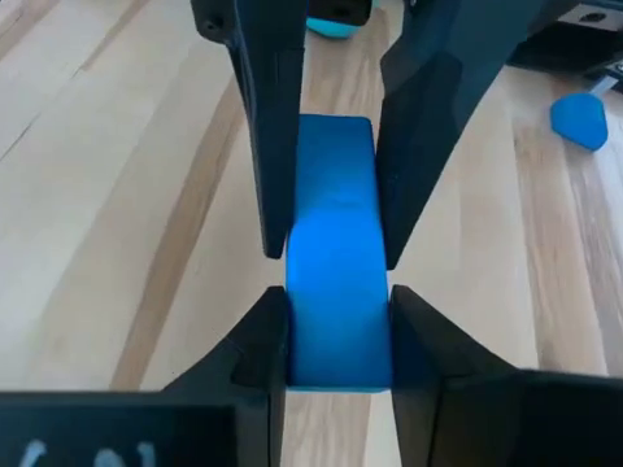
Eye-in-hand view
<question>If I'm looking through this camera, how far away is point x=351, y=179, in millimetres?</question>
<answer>approximately 100 millimetres</answer>
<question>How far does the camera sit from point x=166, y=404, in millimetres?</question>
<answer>approximately 33 millimetres</answer>
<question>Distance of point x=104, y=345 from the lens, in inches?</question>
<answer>approximately 5.5 inches</answer>
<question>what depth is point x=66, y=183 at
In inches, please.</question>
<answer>approximately 6.4 inches</answer>
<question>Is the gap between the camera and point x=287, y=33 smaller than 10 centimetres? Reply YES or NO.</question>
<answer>YES</answer>
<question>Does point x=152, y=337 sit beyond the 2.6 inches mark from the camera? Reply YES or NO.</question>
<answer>YES</answer>
